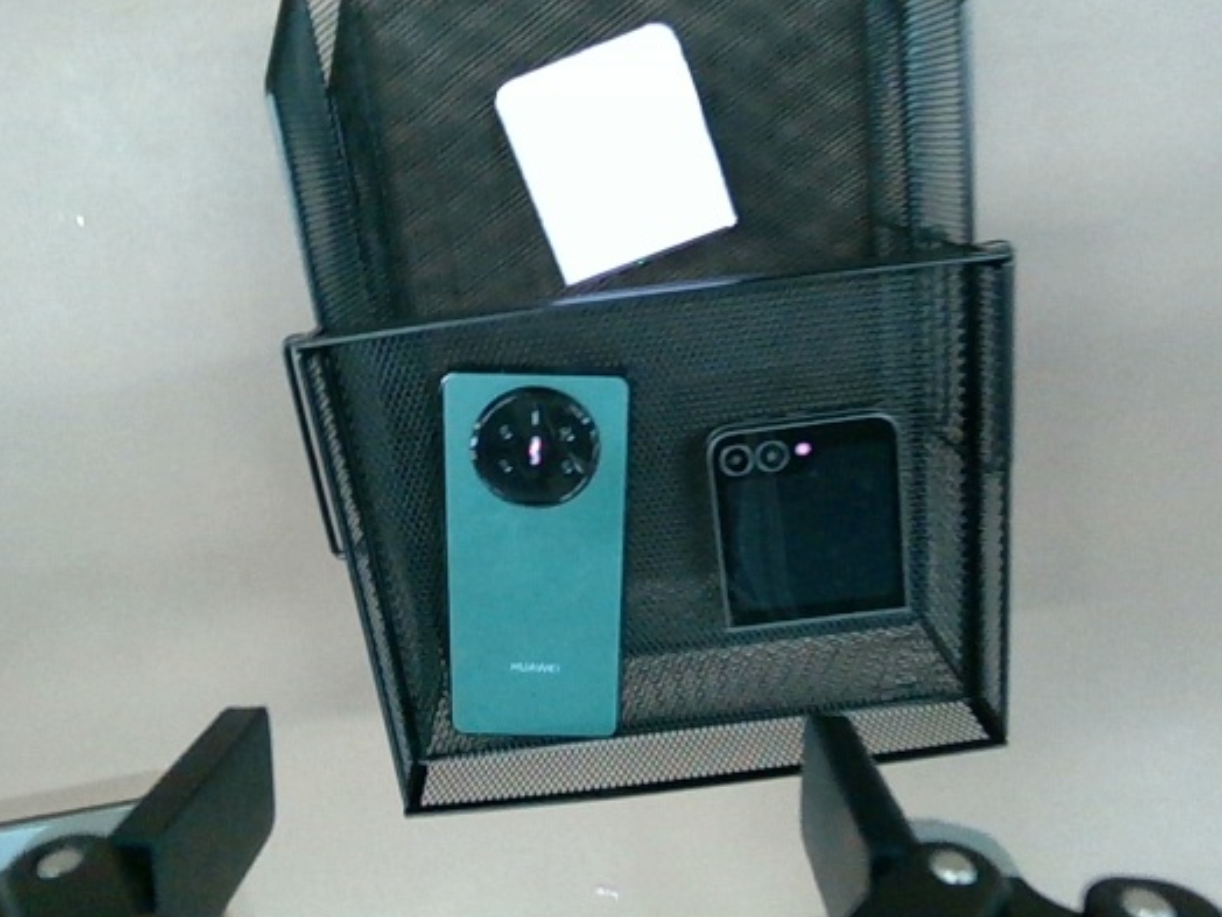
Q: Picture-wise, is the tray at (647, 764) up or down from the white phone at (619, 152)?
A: down
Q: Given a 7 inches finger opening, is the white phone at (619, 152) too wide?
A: no
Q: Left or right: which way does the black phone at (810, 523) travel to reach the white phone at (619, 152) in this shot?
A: left
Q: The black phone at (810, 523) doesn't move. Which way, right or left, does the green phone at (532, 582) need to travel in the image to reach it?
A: right
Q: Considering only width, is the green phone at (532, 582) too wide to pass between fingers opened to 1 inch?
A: yes
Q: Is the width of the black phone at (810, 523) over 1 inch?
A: yes
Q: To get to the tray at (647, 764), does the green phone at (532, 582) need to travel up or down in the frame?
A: down
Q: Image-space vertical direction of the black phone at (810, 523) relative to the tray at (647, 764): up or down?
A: up
